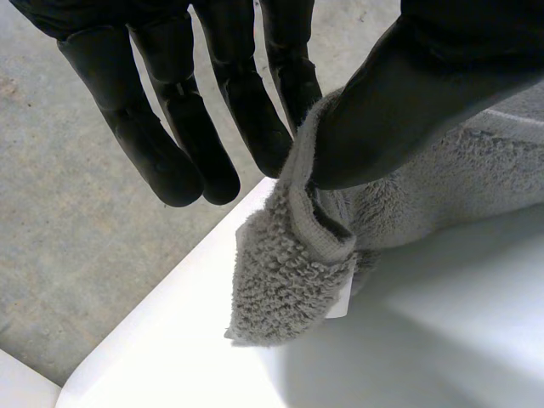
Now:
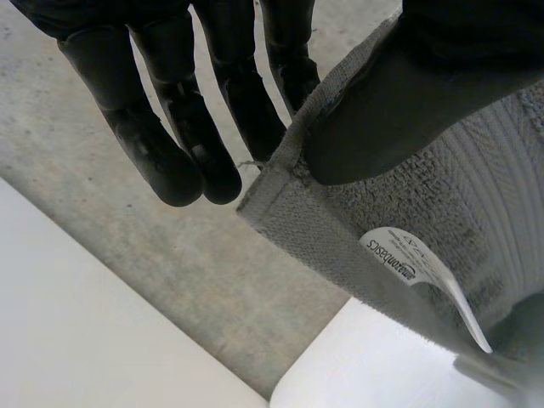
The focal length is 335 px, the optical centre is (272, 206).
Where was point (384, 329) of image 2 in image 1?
[183, 299]
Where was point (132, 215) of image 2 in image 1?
out of view
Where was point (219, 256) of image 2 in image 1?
[7, 217]
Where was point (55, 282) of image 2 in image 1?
out of view
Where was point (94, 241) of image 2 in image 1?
out of view
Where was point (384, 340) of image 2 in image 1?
[178, 310]
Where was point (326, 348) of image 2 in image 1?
[132, 323]
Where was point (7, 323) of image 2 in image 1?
out of view
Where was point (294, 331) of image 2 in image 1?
[103, 307]
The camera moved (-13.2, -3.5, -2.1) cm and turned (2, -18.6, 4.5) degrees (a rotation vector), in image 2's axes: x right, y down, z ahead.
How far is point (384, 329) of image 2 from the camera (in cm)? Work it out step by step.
Same point in image 1: (183, 299)
Lens distortion: small
Without the rotation = (183, 299) rotated by (-2, 18.6, -4.5) degrees = (301, 311)
Shift in x = 301 - 384 = -83 px
Pixels from centre = 301 - 272 = 29 px
Depth = (focal length × move right - pixels from centre × move ahead) / shift = (335 × (-13.2) - 29 × (-2.1)) / (-83) = (-4422 - (-60.9)) / (-83) = -4361.1 / (-83) = 52.5 cm
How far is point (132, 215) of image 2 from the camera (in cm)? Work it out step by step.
Same point in image 1: out of view, so can't triangulate
Depth by eye ≈ 67.0 cm
